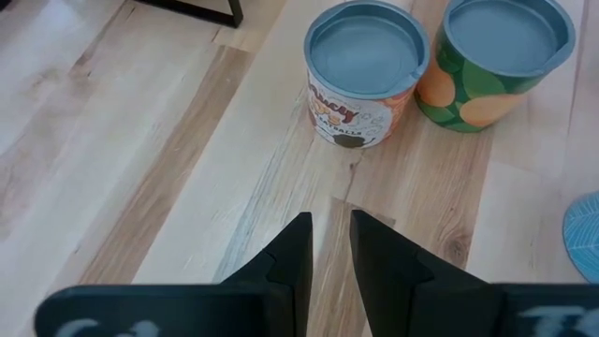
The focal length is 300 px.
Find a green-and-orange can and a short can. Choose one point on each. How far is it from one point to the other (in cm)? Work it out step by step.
Green-and-orange can: at (506, 38), depth ~ 16.3 cm
Short can: at (367, 52), depth ~ 16.4 cm
Gap across the image ~ 7.6 cm
Depth gap = 16.4 - 16.3 = 0.1 cm
Straight-line distance = sqrt(gap across the image**2 + depth gap**2) = sqrt(7.6**2 + 0.1**2) = 7.6 cm
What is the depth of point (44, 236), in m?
0.188
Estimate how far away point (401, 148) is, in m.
0.197
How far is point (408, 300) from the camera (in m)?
0.061
